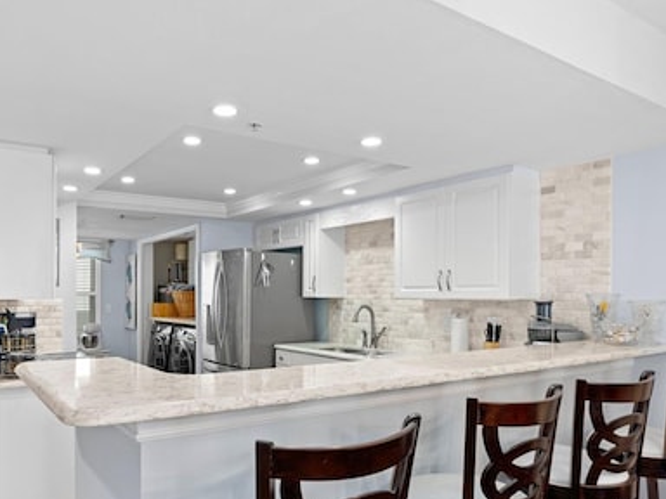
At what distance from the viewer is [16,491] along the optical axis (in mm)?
2643

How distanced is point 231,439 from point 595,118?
7.03 ft

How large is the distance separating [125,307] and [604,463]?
7.69 metres

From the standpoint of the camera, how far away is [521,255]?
368 centimetres

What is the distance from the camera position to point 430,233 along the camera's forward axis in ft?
13.5

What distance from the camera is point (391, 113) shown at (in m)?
2.55

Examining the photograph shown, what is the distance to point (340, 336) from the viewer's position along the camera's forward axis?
5435mm

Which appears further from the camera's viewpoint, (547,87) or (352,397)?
(547,87)

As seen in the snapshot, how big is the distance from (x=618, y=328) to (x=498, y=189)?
41.8 inches

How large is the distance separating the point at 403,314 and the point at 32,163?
10.1ft

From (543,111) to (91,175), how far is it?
104 inches

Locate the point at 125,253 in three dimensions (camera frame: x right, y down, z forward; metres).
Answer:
(-3.27, 0.06, 8.56)

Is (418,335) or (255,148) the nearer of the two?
(255,148)

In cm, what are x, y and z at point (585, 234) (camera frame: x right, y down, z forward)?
(145, -7, 358)

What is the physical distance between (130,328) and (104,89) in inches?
267

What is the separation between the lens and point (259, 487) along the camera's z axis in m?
1.12

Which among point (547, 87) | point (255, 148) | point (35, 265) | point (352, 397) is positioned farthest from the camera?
point (255, 148)

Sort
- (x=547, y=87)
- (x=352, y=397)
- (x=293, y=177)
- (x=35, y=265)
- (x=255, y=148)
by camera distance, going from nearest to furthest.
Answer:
(x=352, y=397)
(x=547, y=87)
(x=35, y=265)
(x=255, y=148)
(x=293, y=177)

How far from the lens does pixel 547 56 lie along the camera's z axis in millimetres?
2038

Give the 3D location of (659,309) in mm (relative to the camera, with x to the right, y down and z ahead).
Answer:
(1668, 326, 3192)

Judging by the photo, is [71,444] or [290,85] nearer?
[290,85]

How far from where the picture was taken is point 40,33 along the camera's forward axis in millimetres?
1639

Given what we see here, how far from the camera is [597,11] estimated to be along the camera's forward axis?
2.26 m
